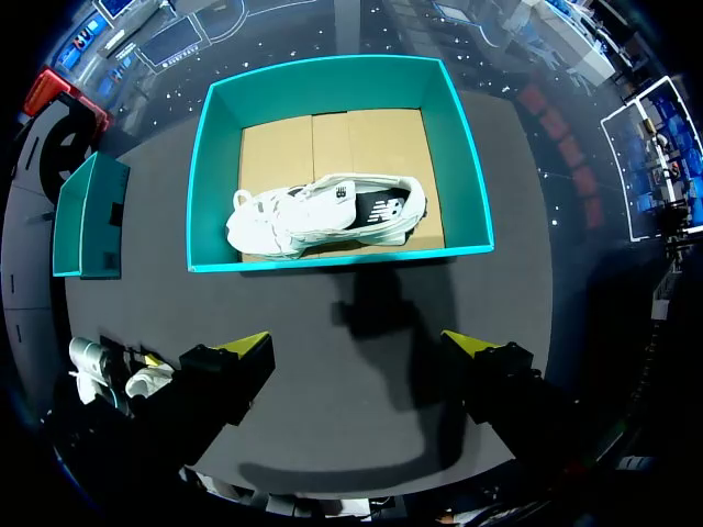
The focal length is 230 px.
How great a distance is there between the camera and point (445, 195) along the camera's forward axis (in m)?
0.346

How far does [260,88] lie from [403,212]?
0.306 meters

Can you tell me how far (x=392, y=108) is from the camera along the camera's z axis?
38.3 cm

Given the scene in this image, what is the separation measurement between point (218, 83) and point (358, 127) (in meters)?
0.264

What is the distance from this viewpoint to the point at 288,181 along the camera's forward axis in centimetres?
37.3

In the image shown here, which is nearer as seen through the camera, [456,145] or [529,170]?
[456,145]

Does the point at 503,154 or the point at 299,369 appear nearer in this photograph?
the point at 299,369

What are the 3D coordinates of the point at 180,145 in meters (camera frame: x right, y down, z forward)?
(-0.409, -0.251, 0.384)

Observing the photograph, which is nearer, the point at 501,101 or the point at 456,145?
the point at 456,145

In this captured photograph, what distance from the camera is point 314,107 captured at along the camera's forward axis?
35.9cm

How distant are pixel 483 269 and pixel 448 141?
230 mm

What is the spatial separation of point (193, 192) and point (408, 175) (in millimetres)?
333

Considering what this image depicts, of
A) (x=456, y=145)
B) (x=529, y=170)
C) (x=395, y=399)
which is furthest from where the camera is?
(x=529, y=170)

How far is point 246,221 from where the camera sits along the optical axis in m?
0.305

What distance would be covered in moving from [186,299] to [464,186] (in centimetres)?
52.0

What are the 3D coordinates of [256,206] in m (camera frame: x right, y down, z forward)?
(-0.142, -0.066, 0.305)

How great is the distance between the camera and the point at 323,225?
0.262 m

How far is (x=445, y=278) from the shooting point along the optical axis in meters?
0.374

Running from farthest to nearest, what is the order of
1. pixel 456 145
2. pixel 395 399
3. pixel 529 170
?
1. pixel 529 170
2. pixel 395 399
3. pixel 456 145

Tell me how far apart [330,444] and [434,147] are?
23.41 inches

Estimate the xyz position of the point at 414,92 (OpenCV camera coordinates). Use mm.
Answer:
(104, -288, 337)

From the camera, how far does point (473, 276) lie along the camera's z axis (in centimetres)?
37.5

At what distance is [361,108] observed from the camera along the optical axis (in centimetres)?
37.7
